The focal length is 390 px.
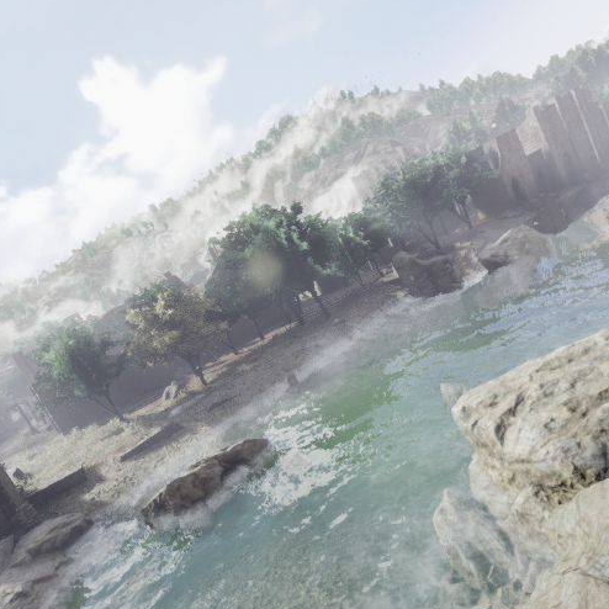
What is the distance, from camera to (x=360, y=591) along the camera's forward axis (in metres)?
10.5

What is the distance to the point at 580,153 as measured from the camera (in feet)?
201

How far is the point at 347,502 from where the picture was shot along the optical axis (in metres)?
14.2

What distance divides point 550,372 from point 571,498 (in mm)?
3030

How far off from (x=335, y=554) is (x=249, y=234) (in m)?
30.7

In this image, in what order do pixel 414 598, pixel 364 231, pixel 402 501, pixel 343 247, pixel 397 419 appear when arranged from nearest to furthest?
1. pixel 414 598
2. pixel 402 501
3. pixel 397 419
4. pixel 343 247
5. pixel 364 231

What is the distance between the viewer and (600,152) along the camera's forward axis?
6296 centimetres

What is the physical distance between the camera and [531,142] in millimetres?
61059

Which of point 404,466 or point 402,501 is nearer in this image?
point 402,501

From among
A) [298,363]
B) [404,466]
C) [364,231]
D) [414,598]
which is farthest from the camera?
[364,231]

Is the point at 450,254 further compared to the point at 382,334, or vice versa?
the point at 450,254

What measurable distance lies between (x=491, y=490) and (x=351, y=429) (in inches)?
367

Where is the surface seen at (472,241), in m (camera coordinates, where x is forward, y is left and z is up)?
(50.02, -20.93, 7.85)

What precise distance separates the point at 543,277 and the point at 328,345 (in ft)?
54.8

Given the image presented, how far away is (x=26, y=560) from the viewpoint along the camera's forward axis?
618 inches

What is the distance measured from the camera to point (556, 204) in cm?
5356

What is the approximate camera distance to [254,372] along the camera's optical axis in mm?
30675

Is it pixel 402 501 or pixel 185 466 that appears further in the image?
pixel 185 466

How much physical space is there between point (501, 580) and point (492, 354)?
13993 millimetres

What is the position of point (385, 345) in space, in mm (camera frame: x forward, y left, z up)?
(28445, -5746, -3003)

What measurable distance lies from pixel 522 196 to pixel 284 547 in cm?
6285

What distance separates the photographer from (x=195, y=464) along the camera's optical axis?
17698 millimetres

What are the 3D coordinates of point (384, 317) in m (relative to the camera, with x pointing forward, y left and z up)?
(34.20, -6.80, -1.17)
